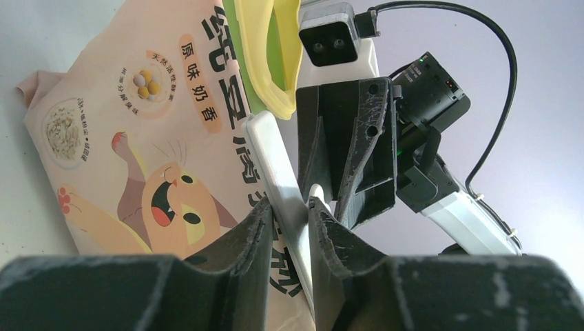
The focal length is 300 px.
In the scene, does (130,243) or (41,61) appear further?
(41,61)

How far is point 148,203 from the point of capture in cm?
17.6

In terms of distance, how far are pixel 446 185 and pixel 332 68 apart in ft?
0.614

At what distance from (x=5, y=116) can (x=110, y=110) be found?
108 mm

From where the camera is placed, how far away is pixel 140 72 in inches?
6.34

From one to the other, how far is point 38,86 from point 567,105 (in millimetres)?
1024

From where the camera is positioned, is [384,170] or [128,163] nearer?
[128,163]

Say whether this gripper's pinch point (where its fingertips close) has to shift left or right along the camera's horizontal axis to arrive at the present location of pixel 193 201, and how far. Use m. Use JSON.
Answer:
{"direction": "left", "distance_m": 0.054}

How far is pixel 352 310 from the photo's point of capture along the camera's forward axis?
5.1 cm

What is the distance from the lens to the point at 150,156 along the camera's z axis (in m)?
0.168

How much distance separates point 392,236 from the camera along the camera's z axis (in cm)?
88.2

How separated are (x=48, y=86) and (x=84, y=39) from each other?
8.2 cm

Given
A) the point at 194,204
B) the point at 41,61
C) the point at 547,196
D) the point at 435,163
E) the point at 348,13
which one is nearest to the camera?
the point at 194,204

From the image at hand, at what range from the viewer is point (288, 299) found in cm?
14.7

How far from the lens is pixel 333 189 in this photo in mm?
256

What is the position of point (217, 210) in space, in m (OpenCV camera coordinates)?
(-0.040, 0.023, 0.158)

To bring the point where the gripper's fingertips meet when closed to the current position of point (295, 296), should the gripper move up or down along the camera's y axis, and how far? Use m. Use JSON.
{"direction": "down", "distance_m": 0.046}

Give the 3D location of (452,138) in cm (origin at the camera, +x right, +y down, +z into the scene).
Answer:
(43.9, -7.7, 81.1)

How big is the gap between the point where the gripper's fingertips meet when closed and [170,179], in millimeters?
71

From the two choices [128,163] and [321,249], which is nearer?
[321,249]

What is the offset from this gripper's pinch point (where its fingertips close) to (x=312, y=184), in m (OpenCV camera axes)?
(0.015, -0.005, 0.066)

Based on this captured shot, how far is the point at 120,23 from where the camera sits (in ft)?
0.537

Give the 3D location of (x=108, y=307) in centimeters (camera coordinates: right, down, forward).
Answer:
(-1.9, 1.5, 3.1)

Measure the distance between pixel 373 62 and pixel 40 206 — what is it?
0.287m

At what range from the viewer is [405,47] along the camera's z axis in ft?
2.646

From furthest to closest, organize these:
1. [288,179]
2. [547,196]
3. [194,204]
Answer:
1. [547,196]
2. [194,204]
3. [288,179]

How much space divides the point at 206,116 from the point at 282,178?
5.2cm
